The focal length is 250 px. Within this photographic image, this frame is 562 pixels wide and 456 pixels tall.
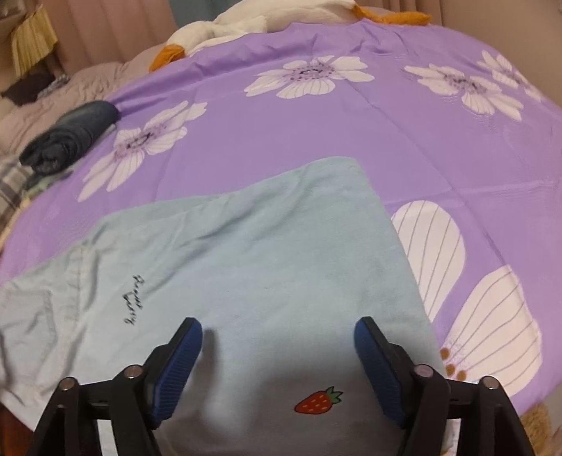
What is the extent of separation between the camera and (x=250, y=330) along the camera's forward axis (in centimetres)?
12.2

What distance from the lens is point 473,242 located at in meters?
0.132

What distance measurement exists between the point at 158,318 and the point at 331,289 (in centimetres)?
10.4

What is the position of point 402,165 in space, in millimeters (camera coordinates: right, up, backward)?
(101, 55, -192)

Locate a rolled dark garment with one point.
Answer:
[70,135]

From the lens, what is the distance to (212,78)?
0.497m

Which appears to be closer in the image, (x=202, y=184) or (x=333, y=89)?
(x=202, y=184)

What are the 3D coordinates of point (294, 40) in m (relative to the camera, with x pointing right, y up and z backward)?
(0.031, 0.445, -0.478)

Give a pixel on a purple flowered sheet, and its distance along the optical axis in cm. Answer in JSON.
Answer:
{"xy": [404, 137], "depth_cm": 22.0}

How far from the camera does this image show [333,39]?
47.3cm

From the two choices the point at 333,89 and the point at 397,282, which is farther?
the point at 333,89

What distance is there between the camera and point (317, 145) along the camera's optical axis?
0.234 m

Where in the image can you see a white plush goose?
(265, 19)

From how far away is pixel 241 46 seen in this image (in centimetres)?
49.1

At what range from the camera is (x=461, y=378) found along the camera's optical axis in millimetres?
85

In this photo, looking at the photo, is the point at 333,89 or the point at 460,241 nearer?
the point at 460,241

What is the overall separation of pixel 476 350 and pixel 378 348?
0.225 feet

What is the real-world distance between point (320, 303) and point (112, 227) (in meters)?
0.179

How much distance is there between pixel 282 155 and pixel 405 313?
17.5cm

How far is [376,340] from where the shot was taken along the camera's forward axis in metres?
0.087
